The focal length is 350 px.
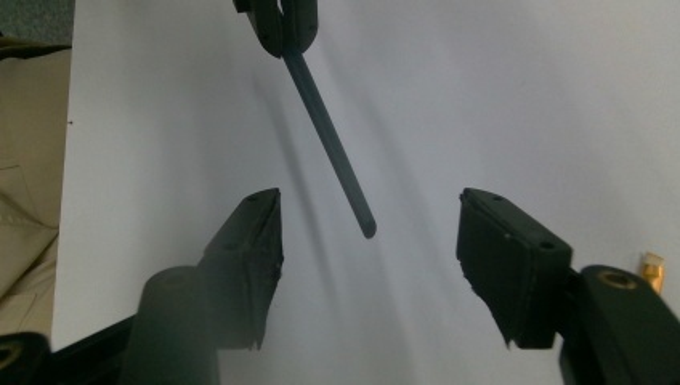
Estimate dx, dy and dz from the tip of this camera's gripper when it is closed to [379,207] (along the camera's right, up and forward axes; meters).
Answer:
(0.012, -0.002, 0.068)

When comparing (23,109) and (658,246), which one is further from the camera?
(23,109)

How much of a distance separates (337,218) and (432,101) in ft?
0.288

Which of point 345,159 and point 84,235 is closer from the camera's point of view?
point 345,159

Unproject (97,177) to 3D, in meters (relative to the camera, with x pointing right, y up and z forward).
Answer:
(-0.128, 0.008, 0.183)

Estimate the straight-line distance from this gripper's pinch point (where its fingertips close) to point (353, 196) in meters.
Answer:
0.022

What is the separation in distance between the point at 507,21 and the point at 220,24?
0.591 ft

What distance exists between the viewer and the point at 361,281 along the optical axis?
0.169 m

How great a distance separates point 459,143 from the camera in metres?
0.192

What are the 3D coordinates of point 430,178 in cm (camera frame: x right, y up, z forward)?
(4.8, 0.7, 18.6)

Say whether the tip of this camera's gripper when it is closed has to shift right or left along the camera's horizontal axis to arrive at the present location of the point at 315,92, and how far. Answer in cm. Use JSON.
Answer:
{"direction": "left", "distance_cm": 1.9}

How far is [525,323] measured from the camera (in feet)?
0.236

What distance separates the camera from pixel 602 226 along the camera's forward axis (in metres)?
0.180

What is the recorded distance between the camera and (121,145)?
189 millimetres

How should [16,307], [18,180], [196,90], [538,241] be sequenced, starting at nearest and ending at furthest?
[538,241] → [196,90] → [16,307] → [18,180]

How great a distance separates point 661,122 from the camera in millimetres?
200

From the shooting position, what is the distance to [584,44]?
0.708 feet

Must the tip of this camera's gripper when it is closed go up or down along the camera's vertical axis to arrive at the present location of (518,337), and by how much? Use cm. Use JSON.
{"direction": "down", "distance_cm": 2.4}

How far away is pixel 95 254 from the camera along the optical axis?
6.71 inches

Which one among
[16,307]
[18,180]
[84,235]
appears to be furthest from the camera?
[18,180]

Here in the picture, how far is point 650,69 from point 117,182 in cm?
31.5

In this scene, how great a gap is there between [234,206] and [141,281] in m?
0.056

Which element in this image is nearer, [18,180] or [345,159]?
[345,159]

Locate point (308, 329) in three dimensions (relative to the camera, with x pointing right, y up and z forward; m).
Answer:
(-0.014, -0.064, 0.162)

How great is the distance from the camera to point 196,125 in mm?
193

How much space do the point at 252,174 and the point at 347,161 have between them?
0.068 meters

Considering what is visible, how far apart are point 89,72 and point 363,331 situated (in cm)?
21.1
